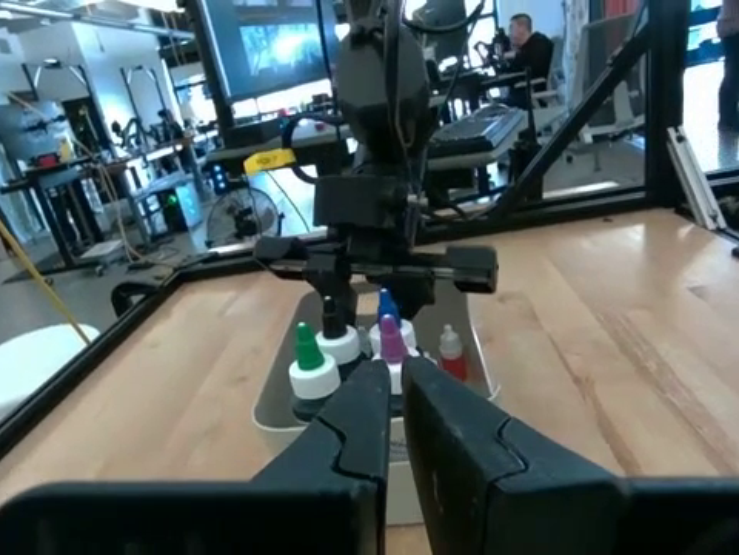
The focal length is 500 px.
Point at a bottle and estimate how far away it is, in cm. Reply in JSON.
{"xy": [313, 372], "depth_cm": 27.6}
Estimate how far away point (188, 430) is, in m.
0.428
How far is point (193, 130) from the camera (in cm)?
470.9
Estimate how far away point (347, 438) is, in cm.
6.9
